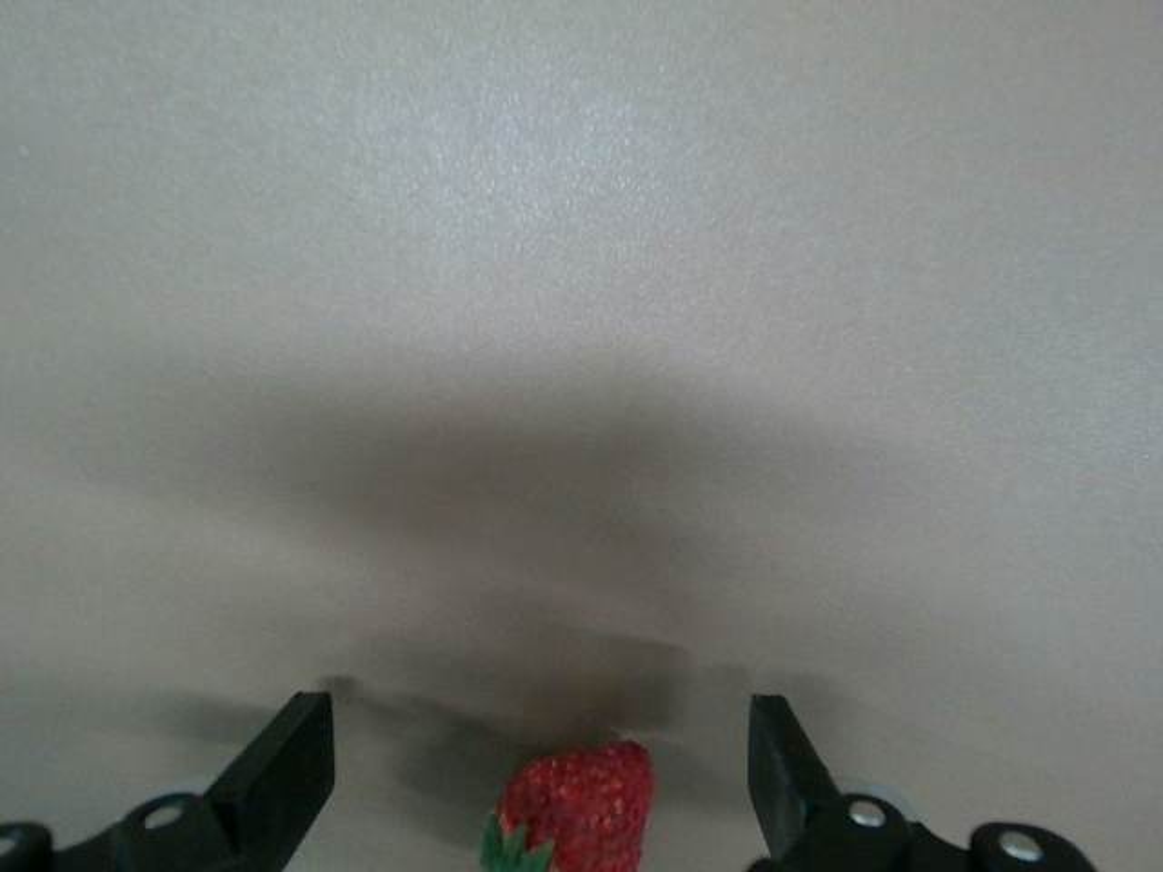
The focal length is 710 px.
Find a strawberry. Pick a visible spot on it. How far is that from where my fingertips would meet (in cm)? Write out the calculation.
Where the fingertips would meet: pixel (543, 710), depth: about 16.4 cm
Strawberry: pixel (575, 807), depth: about 14.2 cm
Forward = object depth - fingertip depth = 14.2 - 16.4 = -2.2 cm
Right of the fingertips: about 0.8 cm
Down from the fingertips: about 1.2 cm
Distance = sqrt(forward^2 + right^2 + down^2) = sqrt((-2.2)^2 + 0.8^2 + 1.2^2) = 2.6 cm
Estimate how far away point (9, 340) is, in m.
0.14
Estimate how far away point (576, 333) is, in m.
0.14
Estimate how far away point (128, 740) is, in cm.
15.3
